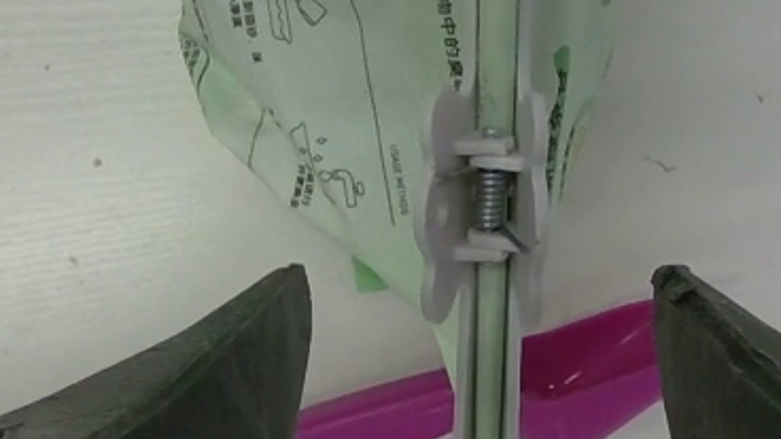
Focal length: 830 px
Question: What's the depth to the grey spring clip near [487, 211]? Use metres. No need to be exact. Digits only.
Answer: 0.15

